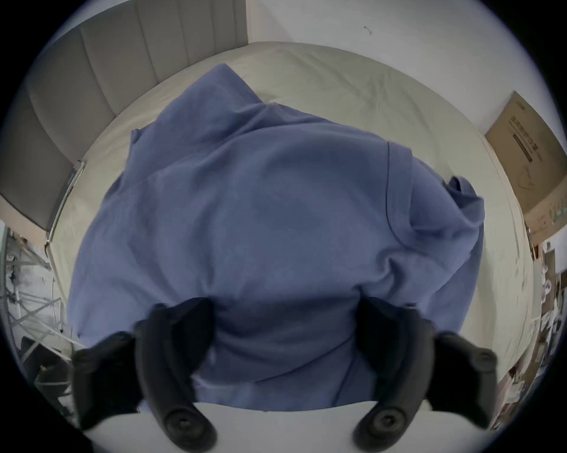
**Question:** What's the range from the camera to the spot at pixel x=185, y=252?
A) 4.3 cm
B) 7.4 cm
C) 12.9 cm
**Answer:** C

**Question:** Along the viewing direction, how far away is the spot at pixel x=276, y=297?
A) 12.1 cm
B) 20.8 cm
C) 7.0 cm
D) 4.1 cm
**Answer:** A

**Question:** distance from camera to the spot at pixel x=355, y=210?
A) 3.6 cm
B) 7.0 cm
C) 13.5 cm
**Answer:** C

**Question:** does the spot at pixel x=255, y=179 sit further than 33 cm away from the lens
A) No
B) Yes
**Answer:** A

